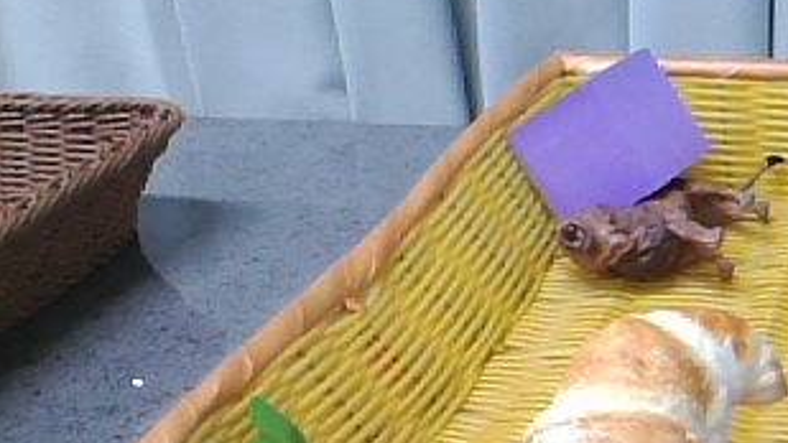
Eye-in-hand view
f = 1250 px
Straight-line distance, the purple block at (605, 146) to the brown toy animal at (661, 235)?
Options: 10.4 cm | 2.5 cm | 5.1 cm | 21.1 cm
5.1 cm

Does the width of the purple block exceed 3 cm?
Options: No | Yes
Yes

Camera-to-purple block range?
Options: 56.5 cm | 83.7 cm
56.5 cm

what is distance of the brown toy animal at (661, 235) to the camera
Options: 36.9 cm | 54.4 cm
54.4 cm

